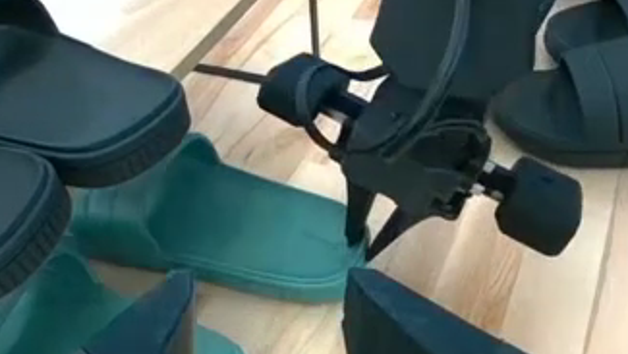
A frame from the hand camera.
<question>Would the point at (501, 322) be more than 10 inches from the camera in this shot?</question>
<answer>yep</answer>
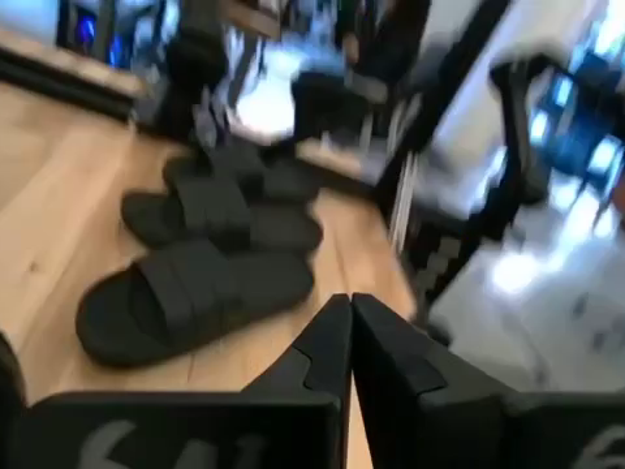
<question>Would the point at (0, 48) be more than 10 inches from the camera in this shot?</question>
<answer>yep</answer>
